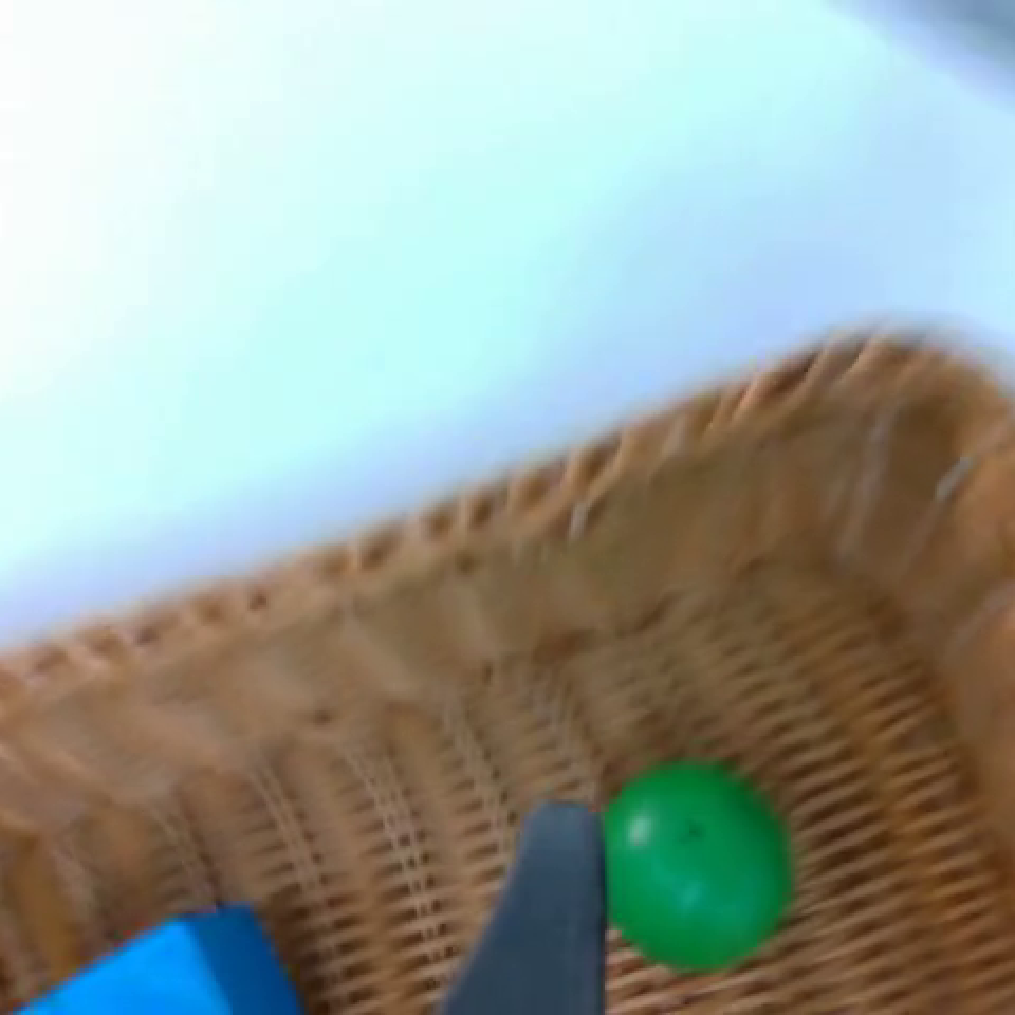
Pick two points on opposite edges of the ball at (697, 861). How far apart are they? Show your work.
Actual size ≈ 4.4 cm
Opposite edges: (691, 762), (704, 971)
Size in the image = √((704 − 691)² + (971 − 762)²) = 209 px
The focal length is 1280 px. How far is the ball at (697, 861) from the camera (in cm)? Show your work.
Distance from the camera = focal length × actual size / size in the image = 1280 × 4.4 / 209 = 26.9 cm
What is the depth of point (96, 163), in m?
0.345
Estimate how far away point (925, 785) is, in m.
0.308
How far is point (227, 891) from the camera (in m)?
0.309
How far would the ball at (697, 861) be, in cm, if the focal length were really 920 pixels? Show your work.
Distance from the camera = focal length × actual size / size in the image = 920 × 4.4 / 209 = 19.4 cm
